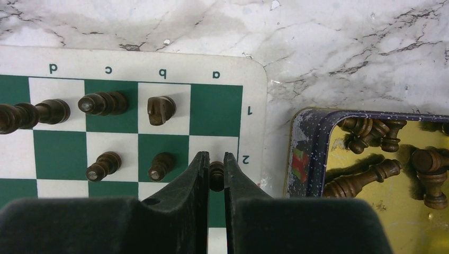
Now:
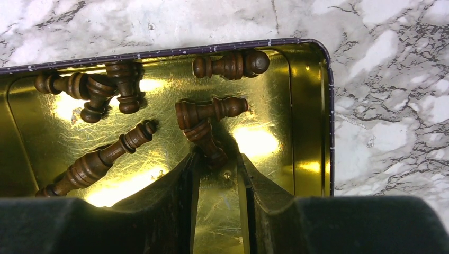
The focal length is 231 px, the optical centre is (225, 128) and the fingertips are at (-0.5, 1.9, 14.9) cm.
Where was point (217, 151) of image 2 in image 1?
[442, 196]
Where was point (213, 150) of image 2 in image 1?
[437, 193]
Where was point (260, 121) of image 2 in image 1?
out of view
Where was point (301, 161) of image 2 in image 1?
out of view
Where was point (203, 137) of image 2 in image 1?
[440, 182]
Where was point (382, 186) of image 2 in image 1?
out of view
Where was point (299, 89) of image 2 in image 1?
out of view
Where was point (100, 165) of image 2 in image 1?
[359, 188]
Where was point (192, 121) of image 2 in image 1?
[438, 167]
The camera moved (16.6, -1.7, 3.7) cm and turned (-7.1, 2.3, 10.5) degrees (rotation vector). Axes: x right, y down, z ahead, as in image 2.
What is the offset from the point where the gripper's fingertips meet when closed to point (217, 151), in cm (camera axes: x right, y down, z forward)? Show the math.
In image 1: (442, 196)
Lens distortion: small
With the camera's turn undone = (442, 196) rotated by (7.1, -2.3, -10.5) degrees = (427, 127)
Shift in x = 427 - 217 = 210 px
Pixels from centre = 427 - 225 = 202 px
Depth = (focal length * move right - pixels from centre * move ahead) / shift = (231 * 16.6 - 202 * 3.7) / 210 = (3834.6 - 747.4) / 210 = 3087.2 / 210 = 14.7 cm
Right of the camera = (x - centre x) * depth / focal length = (217 - 225) * 14.7 / 231 = -0.5 cm
Down from the camera = (y - centre y) * depth / focal length = (151 - 128) * 14.7 / 231 = 1.5 cm
Offset = (right, down, depth) - fingertips = (-0.5, 1.5, 14.7) - (-0.5, 1.9, 14.9) = (0.0, -0.4, -0.2) cm
Is that point where the fingertips would close? yes
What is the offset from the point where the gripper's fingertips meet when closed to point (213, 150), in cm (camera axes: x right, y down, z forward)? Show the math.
In image 1: (437, 193)
Lens distortion: small
With the camera's turn undone = (437, 193) rotated by (7.1, -2.3, -10.5) degrees = (423, 125)
Shift in x = 423 - 213 = 210 px
Pixels from centre = 423 - 225 = 198 px
Depth = (focal length * move right - pixels from centre * move ahead) / shift = (231 * 16.6 - 198 * 3.7) / 210 = (3834.6 - 732.6) / 210 = 3102 / 210 = 14.8 cm
Right of the camera = (x - centre x) * depth / focal length = (213 - 225) * 14.8 / 231 = -0.8 cm
Down from the camera = (y - centre y) * depth / focal length = (150 - 128) * 14.8 / 231 = 1.4 cm
Offset = (right, down, depth) - fingertips = (-0.8, 1.4, 14.8) - (-0.5, 1.9, 14.9) = (-0.3, -0.5, -0.1) cm
Is that point where the fingertips would close? yes
